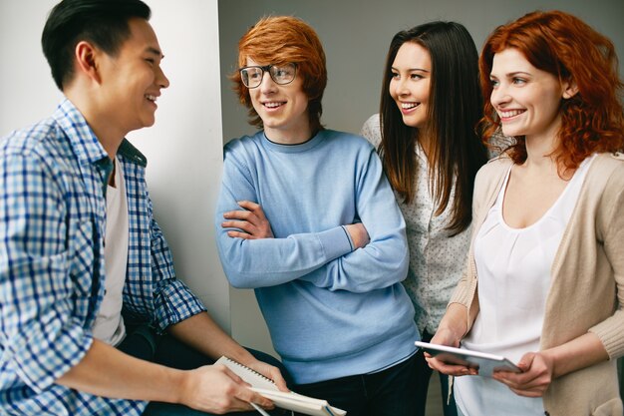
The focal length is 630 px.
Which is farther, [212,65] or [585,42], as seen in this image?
[212,65]

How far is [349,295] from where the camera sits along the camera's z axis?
1725 millimetres

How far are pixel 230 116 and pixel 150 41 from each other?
1.41m

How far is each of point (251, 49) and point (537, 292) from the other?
37.6 inches

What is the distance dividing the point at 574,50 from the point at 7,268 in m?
1.27

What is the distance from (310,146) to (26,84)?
30.7 inches

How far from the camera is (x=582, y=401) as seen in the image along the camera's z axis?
1.41 meters

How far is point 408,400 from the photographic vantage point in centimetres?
179

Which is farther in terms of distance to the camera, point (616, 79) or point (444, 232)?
point (444, 232)

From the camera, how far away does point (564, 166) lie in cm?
146

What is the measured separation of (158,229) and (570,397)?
1094 mm

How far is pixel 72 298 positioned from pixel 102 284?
7cm

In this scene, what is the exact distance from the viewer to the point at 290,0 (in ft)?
9.25

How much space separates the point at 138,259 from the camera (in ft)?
5.11

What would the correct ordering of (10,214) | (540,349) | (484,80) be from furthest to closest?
(484,80) > (540,349) > (10,214)

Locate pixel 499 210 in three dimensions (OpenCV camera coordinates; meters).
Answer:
(0.47, 0.01, 1.57)

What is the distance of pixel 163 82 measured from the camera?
146 centimetres

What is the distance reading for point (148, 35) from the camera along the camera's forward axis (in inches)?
54.8

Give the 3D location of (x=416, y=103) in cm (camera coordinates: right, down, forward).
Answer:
(31, -31, 189)

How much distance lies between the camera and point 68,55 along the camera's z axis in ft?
4.29

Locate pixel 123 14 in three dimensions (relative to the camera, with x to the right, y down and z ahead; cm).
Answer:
(-40, -41, 135)

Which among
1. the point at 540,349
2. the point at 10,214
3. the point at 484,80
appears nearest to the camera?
the point at 10,214

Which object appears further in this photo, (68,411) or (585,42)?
(585,42)
